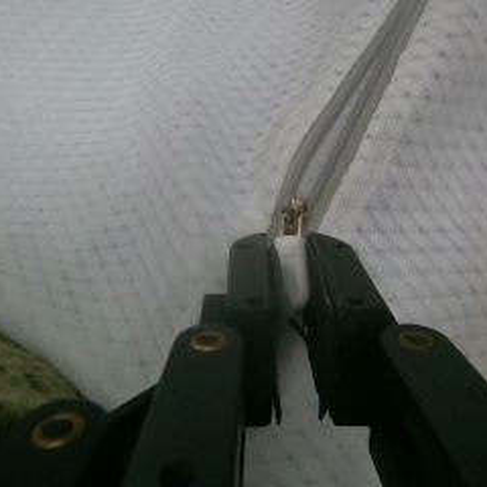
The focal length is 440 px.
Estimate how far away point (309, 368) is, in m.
0.106
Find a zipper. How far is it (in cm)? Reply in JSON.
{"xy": [325, 153], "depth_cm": 12.6}
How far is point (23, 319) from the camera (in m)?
0.123
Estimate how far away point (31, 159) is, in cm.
17.1
